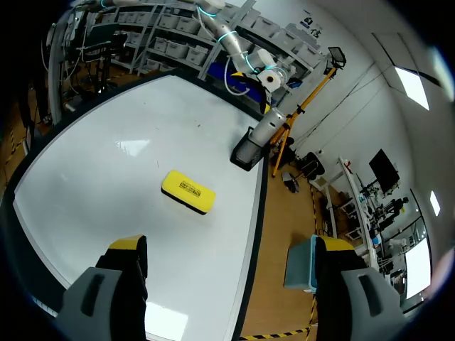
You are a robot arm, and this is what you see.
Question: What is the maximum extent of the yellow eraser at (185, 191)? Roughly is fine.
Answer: 4 inches

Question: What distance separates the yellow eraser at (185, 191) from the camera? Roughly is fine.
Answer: 11 inches

